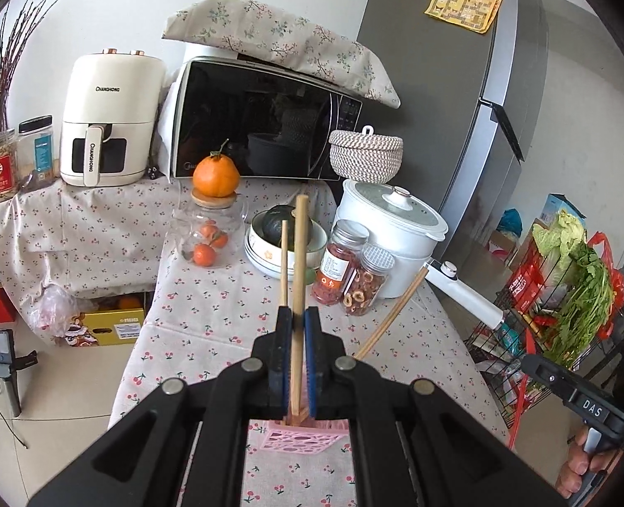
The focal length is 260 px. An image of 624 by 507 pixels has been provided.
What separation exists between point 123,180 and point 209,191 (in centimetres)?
24.4

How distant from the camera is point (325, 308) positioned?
1.470 feet

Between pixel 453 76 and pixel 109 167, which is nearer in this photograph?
pixel 109 167

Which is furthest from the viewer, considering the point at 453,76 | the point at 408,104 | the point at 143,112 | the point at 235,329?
the point at 408,104

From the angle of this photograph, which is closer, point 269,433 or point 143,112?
point 269,433

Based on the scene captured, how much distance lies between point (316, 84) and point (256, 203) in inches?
13.23

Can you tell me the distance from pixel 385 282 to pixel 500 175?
69.3 centimetres

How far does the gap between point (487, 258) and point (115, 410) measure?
256.0 cm

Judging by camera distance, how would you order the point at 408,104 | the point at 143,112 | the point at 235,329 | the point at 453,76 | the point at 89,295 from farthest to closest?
the point at 408,104 → the point at 453,76 → the point at 89,295 → the point at 143,112 → the point at 235,329

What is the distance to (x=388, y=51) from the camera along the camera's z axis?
0.64 meters

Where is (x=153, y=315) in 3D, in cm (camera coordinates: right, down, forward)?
(-23.3, 9.3, 31.8)

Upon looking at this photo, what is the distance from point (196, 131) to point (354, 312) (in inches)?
17.89

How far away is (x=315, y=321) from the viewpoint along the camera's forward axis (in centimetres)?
11.1

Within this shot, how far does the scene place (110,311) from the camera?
1.494 feet

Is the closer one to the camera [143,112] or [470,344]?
[143,112]

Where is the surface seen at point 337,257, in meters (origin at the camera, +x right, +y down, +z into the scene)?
(0.040, 0.006, 0.404)

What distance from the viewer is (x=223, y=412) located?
0.05 m

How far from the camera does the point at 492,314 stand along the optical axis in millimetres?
392

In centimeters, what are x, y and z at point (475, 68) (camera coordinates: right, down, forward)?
(46.0, -50.1, 45.1)

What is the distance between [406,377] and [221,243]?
42.3 centimetres

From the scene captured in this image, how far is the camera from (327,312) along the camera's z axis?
440 millimetres

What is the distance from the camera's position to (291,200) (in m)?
0.70

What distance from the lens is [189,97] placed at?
0.36 meters
